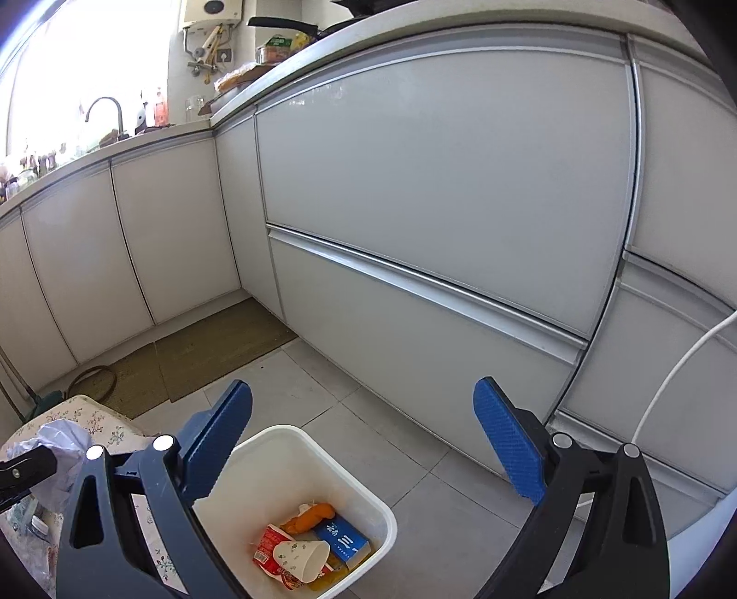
Between the point at x=310, y=540 and the point at x=155, y=113, what's the distance in m?
Answer:
about 1.82 m
Between the point at x=494, y=223 and the point at x=507, y=325, what's the distance in m?
Answer:
about 0.13 m
Between the point at x=453, y=234 and the point at x=307, y=466, what's the distance in m?
Answer:
about 0.38 m
